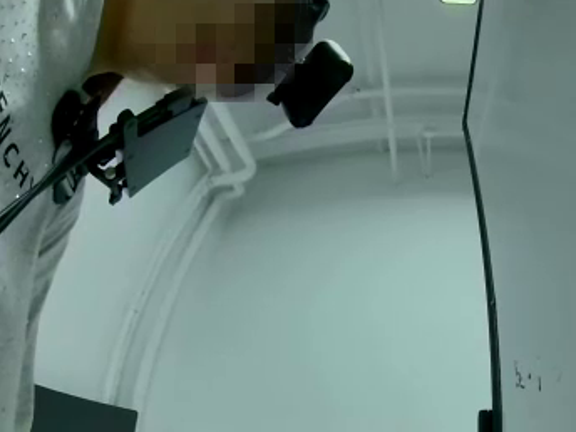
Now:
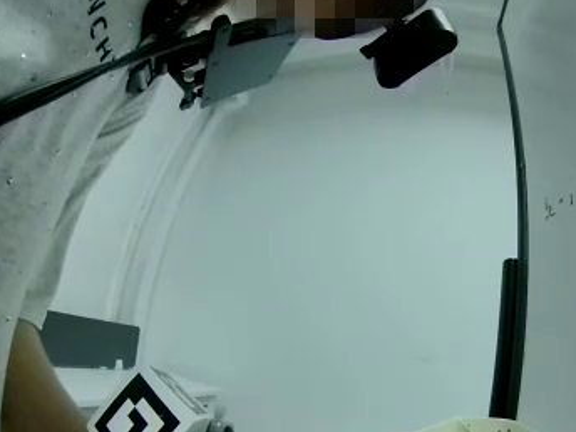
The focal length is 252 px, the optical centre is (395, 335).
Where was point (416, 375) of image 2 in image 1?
out of view
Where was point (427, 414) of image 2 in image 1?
out of view
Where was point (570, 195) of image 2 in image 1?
[539, 393]
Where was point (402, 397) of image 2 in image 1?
out of view
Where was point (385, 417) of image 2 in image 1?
out of view
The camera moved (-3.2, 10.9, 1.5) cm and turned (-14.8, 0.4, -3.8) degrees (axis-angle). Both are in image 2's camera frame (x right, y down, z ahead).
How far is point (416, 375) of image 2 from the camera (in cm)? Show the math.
Same point in image 1: out of view, so can't triangulate
Estimated depth ≈ 107.5 cm
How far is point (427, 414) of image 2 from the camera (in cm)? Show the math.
Same point in image 1: out of view, so can't triangulate
Estimated depth ≈ 106.1 cm
